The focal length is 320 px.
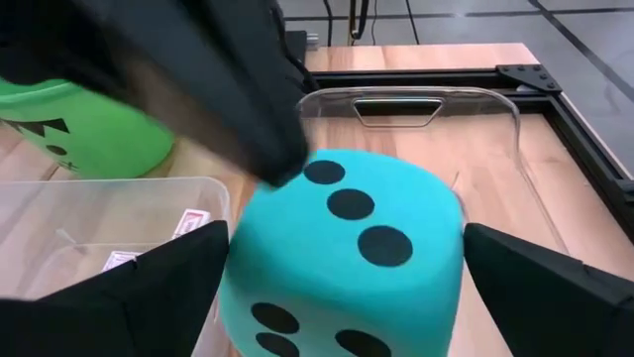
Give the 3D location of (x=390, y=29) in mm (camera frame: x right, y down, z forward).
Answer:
(568, -1141, 2439)

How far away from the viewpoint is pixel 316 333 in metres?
0.095

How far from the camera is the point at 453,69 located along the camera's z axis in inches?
17.67

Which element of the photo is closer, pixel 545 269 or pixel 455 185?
pixel 545 269

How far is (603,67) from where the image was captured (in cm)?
206.9

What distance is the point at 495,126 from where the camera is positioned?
1.292ft

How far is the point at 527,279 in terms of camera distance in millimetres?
78

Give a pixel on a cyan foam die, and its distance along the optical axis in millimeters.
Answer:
(346, 247), 95 millimeters

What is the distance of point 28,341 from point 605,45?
3185 mm

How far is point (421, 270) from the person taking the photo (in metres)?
0.091

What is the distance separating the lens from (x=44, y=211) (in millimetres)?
283

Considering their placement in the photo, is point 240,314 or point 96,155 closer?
point 240,314

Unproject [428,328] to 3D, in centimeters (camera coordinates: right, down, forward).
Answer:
(3.1, 4.1, 8.7)

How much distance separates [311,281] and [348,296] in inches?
0.42

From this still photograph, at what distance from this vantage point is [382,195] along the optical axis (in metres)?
0.111

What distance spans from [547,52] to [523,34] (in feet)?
0.883

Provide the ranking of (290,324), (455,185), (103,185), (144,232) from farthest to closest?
(455,185), (144,232), (103,185), (290,324)

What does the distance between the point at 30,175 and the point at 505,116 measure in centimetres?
57.8
